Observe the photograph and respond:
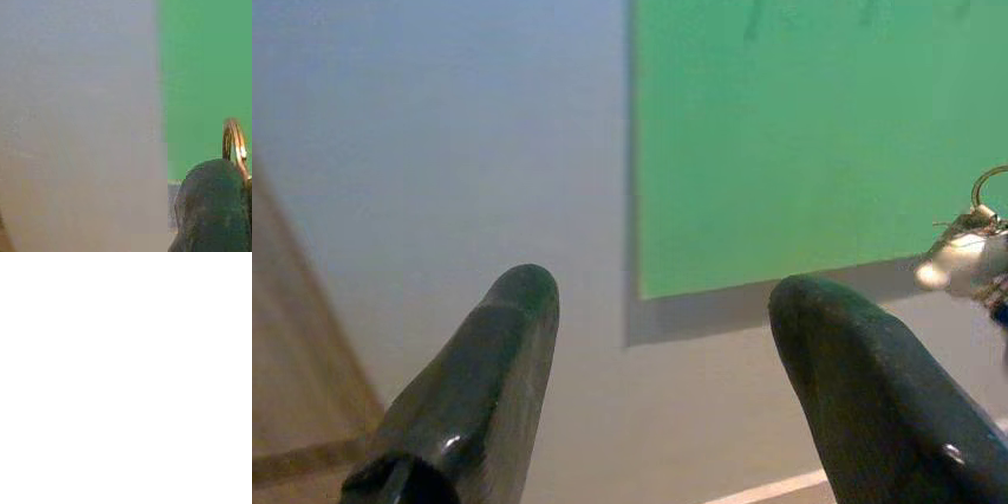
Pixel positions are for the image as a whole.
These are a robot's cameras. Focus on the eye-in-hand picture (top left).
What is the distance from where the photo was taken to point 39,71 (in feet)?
1.414

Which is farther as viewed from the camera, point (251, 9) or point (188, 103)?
point (188, 103)

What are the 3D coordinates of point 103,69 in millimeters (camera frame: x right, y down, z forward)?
(-18, -46, 388)

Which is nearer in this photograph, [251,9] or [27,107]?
[251,9]

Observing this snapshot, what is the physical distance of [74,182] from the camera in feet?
1.654

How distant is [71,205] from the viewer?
1.750ft

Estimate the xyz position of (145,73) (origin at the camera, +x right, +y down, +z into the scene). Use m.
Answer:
(0.016, -0.041, 0.366)

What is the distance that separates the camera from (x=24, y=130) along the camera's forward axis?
492 mm

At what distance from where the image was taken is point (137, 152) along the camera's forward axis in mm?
425

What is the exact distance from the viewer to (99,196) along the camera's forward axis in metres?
0.496

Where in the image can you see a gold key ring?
(235, 139)

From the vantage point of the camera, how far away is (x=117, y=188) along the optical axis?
473 millimetres

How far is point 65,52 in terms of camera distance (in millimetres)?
401

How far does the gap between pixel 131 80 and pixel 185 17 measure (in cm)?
8.6

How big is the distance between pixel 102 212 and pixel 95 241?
0.203 ft

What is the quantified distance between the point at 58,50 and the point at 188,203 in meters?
0.339

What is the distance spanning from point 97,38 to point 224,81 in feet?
0.363
